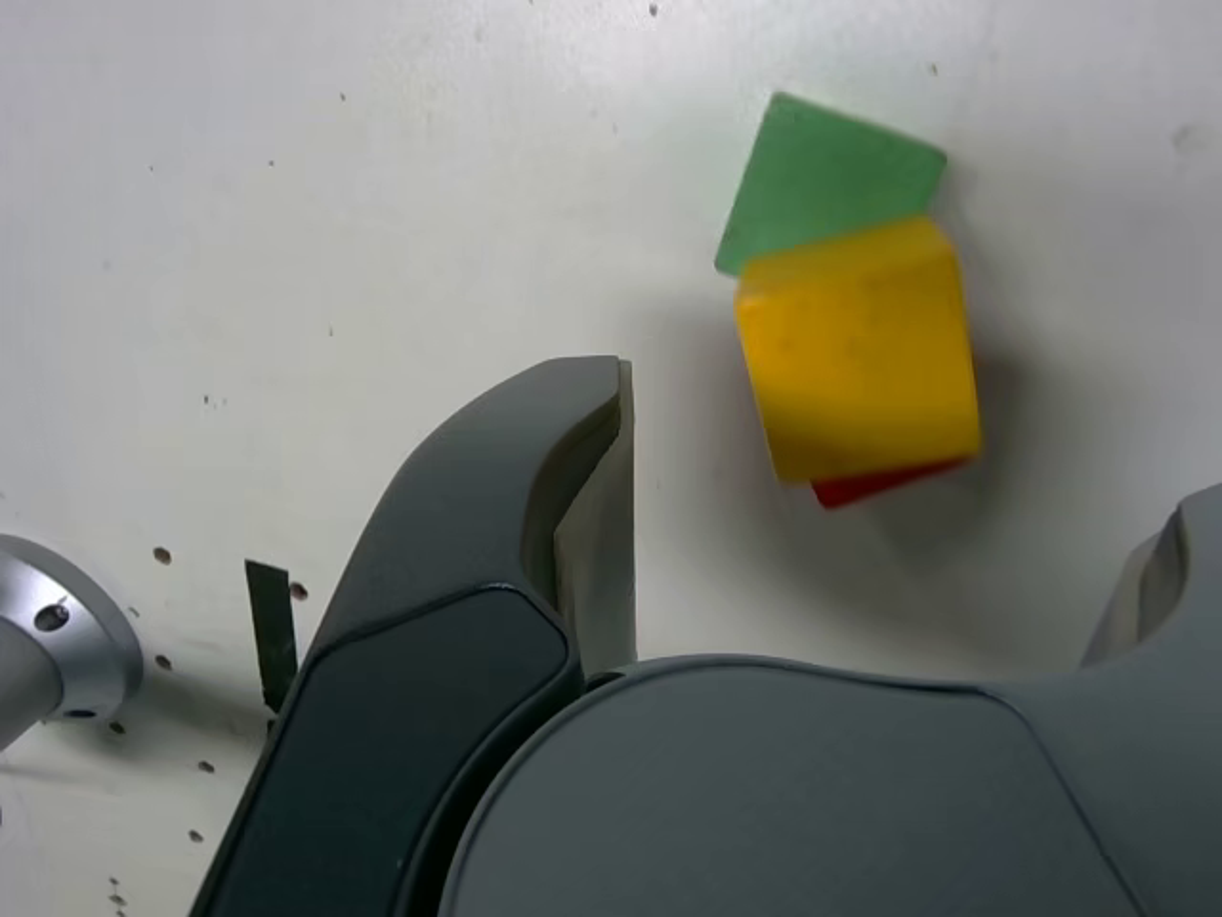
the yellow cube @ x=860, y=373 aperture needed - 5 cm.
nearer to lens (the yellow cube @ x=860, y=373 / the green cube @ x=825, y=172) - The yellow cube.
